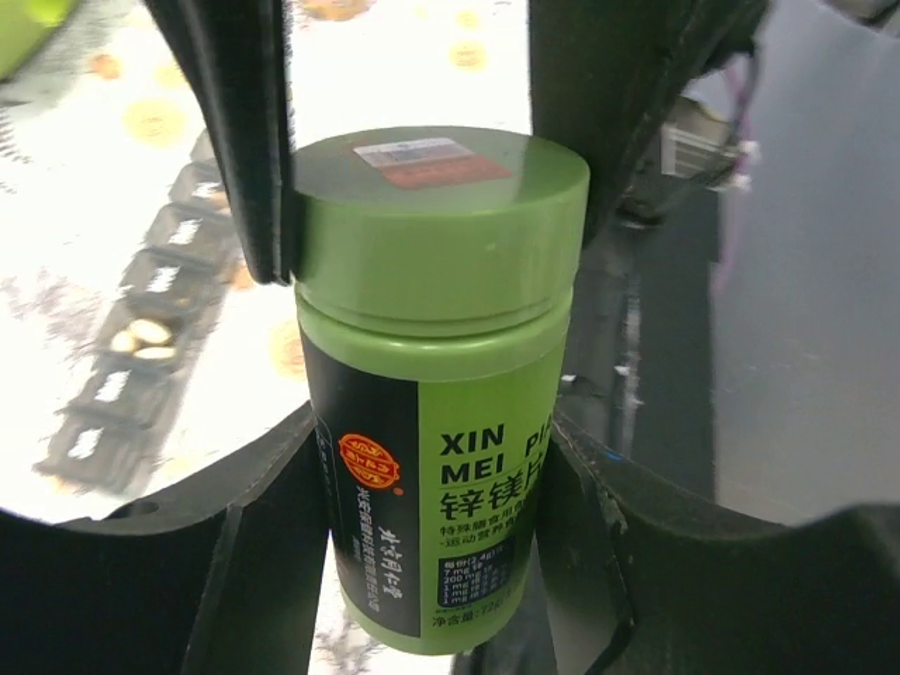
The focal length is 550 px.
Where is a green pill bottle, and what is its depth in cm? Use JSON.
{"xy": [442, 246], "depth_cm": 7.3}
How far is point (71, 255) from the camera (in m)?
0.29
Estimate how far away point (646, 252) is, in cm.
36.6
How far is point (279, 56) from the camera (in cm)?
5.9
